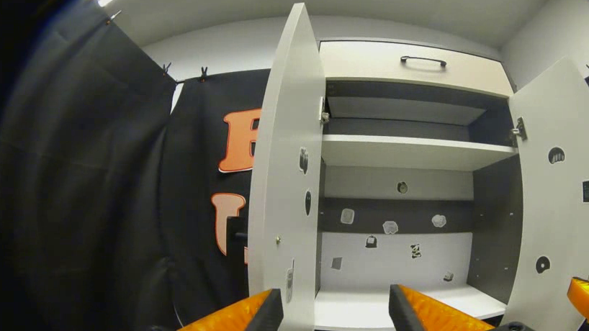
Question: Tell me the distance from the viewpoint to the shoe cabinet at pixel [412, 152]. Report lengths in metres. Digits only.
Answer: 0.474

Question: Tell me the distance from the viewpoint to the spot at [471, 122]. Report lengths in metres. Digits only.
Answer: 0.571

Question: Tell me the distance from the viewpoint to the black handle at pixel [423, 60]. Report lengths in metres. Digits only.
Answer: 0.447

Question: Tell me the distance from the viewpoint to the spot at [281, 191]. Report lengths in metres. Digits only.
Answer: 0.221

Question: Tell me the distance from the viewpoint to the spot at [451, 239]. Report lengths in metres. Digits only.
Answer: 0.562

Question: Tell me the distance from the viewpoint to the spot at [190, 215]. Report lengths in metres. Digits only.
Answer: 0.962

